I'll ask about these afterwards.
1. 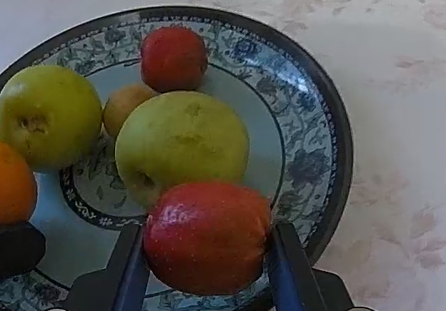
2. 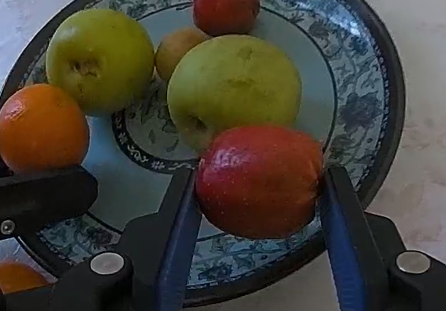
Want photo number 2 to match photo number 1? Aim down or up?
up
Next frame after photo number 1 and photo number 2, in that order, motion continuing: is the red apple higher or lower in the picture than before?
higher
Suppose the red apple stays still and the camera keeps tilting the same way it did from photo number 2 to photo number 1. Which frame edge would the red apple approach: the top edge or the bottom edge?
the bottom edge
